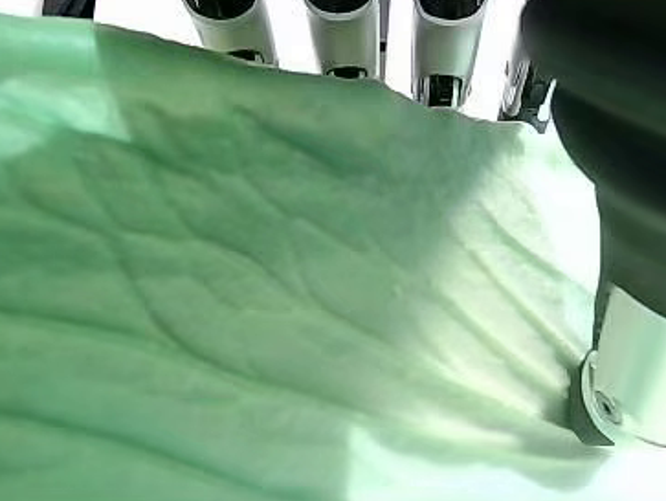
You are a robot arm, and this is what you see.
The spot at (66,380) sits 121 millimeters from the camera.
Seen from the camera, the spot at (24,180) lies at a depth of 133 millimeters.
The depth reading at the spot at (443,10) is 121 millimeters.
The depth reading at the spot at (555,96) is 69 millimeters.
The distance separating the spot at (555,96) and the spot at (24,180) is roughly 113 millimeters.
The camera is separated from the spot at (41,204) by 130 millimeters.
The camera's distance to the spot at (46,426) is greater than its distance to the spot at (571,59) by 61 millimeters.
